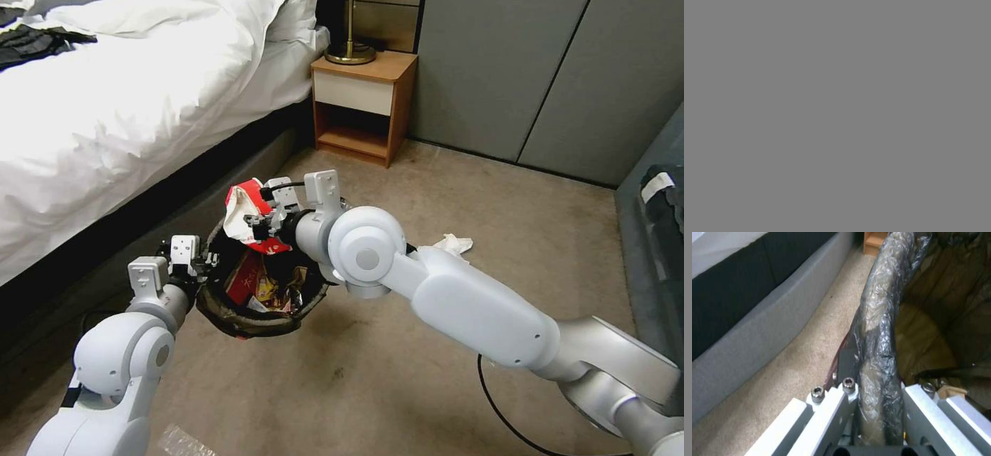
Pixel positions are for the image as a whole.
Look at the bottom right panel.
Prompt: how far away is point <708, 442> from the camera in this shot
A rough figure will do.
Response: approx. 45 cm

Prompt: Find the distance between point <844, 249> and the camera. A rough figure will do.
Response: approx. 90 cm

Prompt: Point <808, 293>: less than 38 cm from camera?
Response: no

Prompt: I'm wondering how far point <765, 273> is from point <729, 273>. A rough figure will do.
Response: approx. 11 cm

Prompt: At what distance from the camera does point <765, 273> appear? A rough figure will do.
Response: approx. 46 cm

